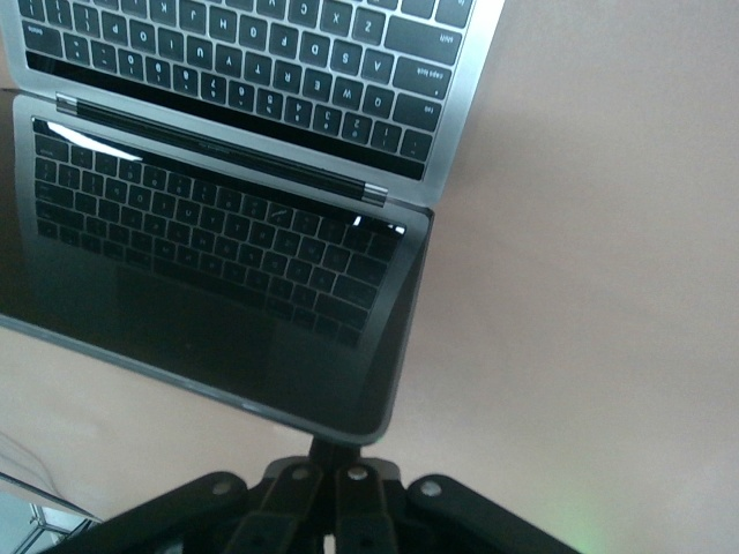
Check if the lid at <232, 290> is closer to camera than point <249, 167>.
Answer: Yes
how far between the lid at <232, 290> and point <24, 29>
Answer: Looks like 241 mm.
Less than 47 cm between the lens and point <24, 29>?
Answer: Yes
